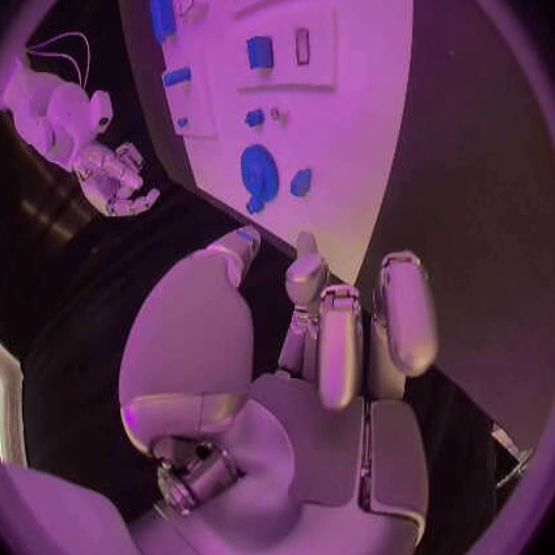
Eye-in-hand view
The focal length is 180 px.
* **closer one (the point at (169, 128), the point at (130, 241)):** The point at (169, 128)
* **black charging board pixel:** Not in the image
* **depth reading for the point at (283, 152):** 17.7 centimeters
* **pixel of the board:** (360, 156)
